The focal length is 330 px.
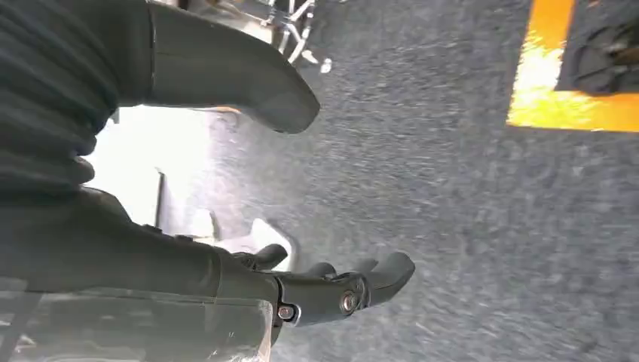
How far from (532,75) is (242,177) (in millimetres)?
1090

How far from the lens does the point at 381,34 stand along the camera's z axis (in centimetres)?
80.1

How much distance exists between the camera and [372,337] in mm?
764

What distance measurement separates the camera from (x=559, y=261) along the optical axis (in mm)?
489

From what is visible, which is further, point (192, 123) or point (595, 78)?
point (192, 123)

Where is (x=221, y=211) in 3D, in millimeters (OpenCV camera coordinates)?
(-457, 132, 1521)

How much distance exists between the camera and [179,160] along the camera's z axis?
2063 mm

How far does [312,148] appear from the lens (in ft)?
3.29

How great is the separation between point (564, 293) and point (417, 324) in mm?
280

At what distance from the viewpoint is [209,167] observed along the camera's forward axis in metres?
1.67

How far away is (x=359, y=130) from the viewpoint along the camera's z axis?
844mm

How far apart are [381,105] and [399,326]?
1.664 feet

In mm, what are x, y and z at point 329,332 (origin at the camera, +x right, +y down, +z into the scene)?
(26, 405, 879)

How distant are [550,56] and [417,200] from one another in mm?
338

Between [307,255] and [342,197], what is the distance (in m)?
0.23

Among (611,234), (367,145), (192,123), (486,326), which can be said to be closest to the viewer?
(611,234)

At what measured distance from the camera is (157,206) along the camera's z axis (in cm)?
225.3

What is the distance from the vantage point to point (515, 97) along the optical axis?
0.55 meters

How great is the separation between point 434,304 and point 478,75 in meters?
0.45

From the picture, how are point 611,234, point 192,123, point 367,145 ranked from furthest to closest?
point 192,123, point 367,145, point 611,234

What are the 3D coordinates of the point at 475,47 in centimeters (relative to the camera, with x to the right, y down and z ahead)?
(29.4, -25.7, 61.4)

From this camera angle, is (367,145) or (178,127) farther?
(178,127)

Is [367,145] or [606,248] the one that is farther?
[367,145]
